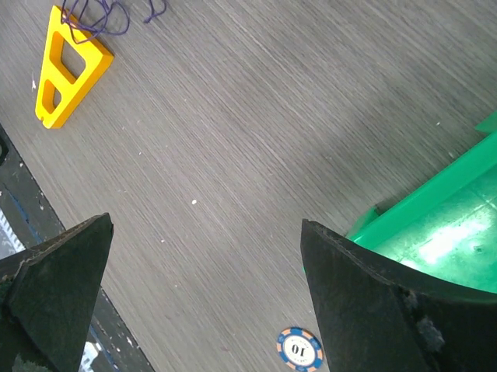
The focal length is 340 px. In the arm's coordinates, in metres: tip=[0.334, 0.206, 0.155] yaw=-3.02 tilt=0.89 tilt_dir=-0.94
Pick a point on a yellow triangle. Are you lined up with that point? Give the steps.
Yellow triangle: at (57, 78)
Going straight down, the gripper lands at: (297, 188)
Offset right in the picture ≈ -0.275 m
Offset up in the picture ≈ 0.106 m
Picture right, in the arm's axes = (cos(yaw), sin(yaw)) = (cos(-3.02), sin(-3.02)) = (-0.993, -0.121)
Picture up, in the arm's axes = (-sin(yaw), cos(yaw)) = (0.121, -0.993)
Move = offset right * picture right + offset up * picture up = -0.275 * (-0.993, -0.121) + 0.106 * (0.121, -0.993) = (0.286, -0.072) m
Target = tip + move = (0.334, 0.206) + (0.286, -0.072) = (0.620, 0.134) m
Length of the move = sqrt(0.286^2 + (-0.072)^2) = 0.295 m
Lined up (within 0.02 m)? 0.295 >= 0.02, so no
